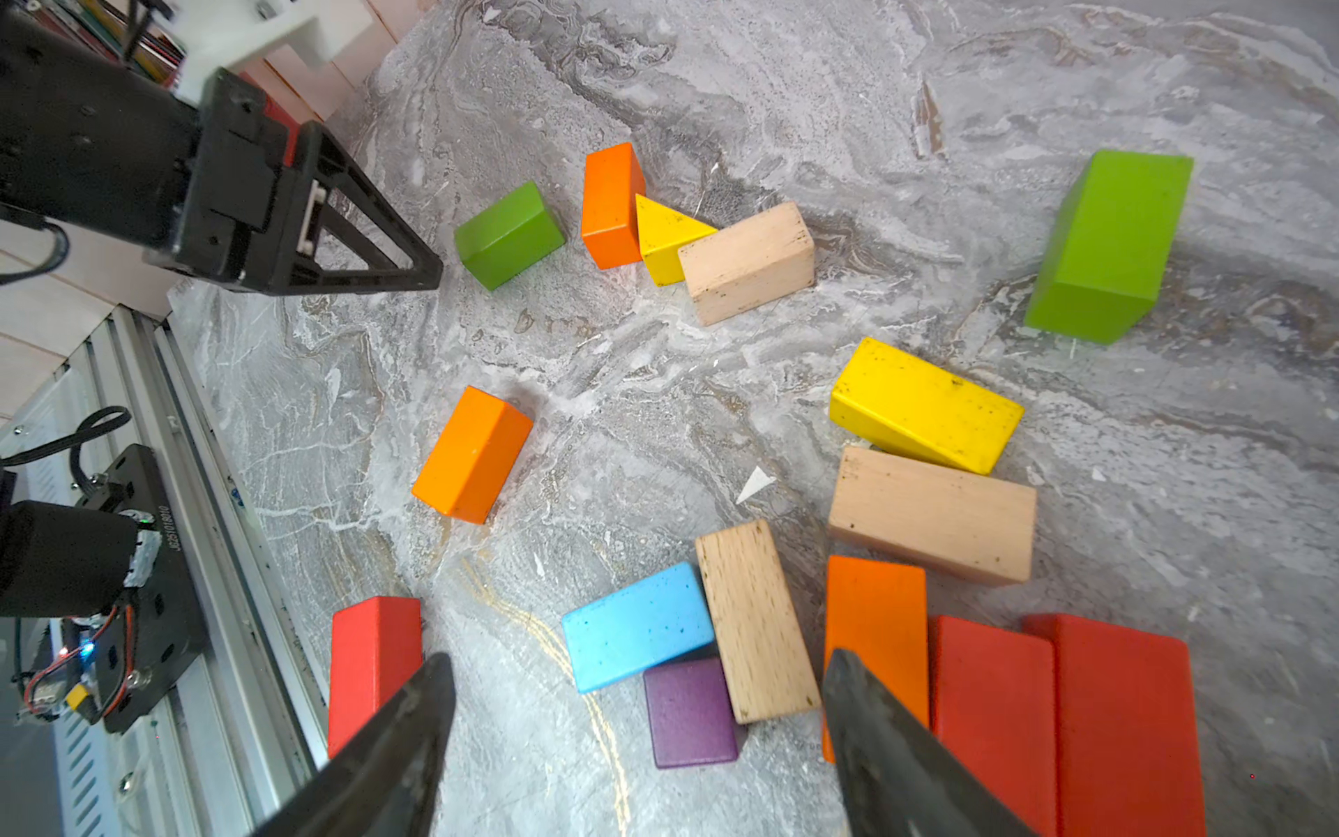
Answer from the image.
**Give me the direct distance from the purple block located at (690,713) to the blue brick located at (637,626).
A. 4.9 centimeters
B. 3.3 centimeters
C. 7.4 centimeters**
B

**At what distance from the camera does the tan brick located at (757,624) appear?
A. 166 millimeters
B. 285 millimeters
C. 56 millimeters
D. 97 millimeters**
A

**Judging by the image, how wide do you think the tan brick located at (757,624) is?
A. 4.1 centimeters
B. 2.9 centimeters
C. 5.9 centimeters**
B

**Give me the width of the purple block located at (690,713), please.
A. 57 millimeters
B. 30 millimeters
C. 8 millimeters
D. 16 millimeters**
B

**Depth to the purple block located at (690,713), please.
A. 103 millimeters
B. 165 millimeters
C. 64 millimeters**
B

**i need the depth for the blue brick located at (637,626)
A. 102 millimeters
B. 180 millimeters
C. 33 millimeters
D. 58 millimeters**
B

